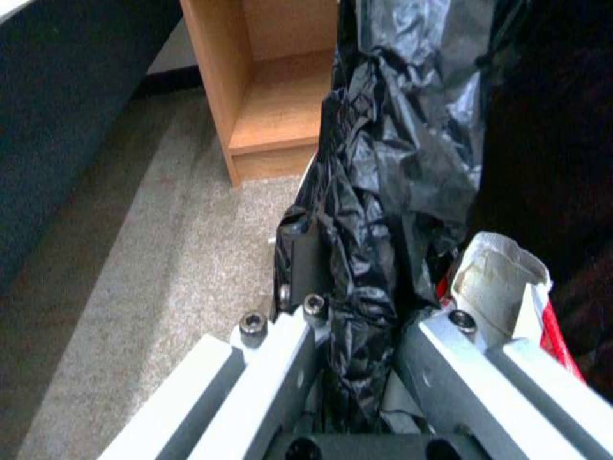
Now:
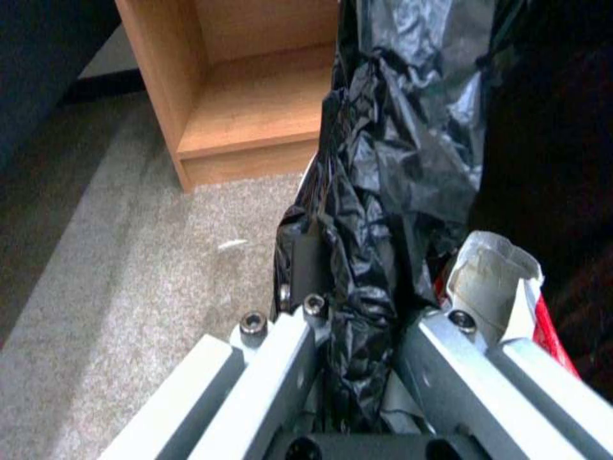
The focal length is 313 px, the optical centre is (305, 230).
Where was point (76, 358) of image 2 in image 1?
[142, 336]
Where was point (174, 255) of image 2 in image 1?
[226, 246]
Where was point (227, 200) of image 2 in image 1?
[274, 195]
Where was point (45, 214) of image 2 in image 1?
[106, 204]
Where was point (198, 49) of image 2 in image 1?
[245, 49]
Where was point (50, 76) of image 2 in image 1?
[122, 78]
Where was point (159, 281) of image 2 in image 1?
[213, 270]
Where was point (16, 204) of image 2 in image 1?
[81, 194]
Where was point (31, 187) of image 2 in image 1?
[93, 179]
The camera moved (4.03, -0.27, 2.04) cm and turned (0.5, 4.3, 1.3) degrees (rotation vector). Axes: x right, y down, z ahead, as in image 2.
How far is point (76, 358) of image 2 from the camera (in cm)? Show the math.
Match in image 1: (142, 336)
Lens distortion: small, but non-square pixels can throw off triangulation
Depth by eye ≈ 44.8 cm
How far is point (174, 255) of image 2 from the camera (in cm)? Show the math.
Match in image 1: (226, 246)
Lens distortion: small
Without the rotation = (226, 246) rotated by (-0.5, -4.3, -1.3) degrees = (201, 251)
Shift in x = 201 - 174 = 27 px
Pixels from centre = 201 - 305 = -104 px
Depth = (focal length × move right - pixels from centre × move ahead) / shift = (313 × 4.03 - (-104) × 2.04) / 27 = (1261.39 - (-212.16)) / 27 = 1473.55 / 27 = 54.6 cm
